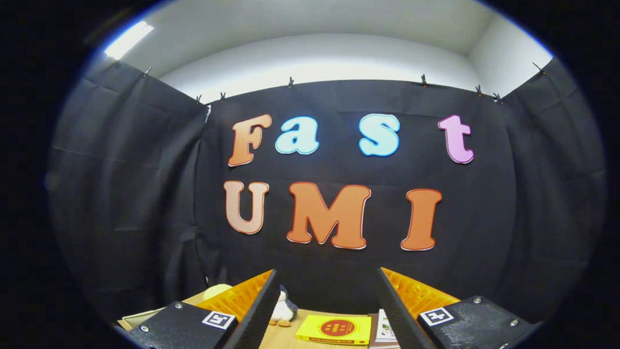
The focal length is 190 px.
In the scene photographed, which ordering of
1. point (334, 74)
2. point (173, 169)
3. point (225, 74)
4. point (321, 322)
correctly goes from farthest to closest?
point (225, 74) > point (334, 74) > point (173, 169) > point (321, 322)

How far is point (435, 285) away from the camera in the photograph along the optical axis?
1.931ft

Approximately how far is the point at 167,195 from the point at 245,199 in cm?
51.6

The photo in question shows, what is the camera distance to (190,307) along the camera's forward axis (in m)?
0.061

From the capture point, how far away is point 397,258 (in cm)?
68.5

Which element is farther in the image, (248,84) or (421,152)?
(248,84)

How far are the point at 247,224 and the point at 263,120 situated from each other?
2.267ft

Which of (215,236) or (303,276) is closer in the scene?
(303,276)

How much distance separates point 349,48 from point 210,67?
1603 mm

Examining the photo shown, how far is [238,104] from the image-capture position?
49.48 inches

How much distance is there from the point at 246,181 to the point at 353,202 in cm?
58.5

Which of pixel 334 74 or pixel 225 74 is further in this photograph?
pixel 225 74

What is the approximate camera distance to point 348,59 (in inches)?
51.64

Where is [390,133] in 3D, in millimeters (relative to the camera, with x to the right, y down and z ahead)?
(377, -232, 853)

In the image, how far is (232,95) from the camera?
4.770 ft

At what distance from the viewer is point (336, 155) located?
0.898m

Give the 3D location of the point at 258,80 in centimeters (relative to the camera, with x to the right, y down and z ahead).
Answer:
(-45.0, -92.7, 143.9)

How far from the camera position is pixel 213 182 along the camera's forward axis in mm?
1126

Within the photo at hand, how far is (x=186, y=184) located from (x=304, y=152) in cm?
81.4

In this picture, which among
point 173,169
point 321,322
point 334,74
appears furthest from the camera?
point 334,74

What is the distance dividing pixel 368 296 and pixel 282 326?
407 millimetres

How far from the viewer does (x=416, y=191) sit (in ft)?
2.432

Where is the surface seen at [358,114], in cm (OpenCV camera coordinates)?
(24.2, -36.2, 93.6)
